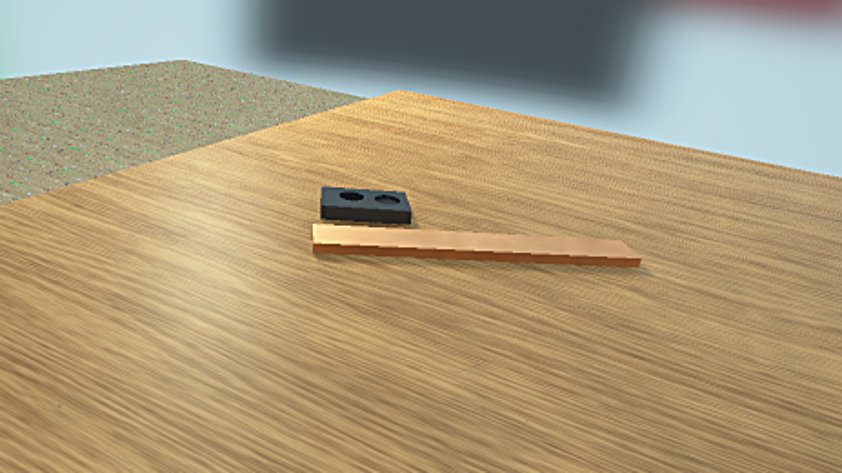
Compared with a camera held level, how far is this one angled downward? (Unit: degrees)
24°
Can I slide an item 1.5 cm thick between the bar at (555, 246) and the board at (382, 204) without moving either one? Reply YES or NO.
YES
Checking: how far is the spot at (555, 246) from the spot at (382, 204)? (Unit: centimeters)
14.6 cm
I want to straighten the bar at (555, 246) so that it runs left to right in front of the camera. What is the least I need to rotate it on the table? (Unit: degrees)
11°
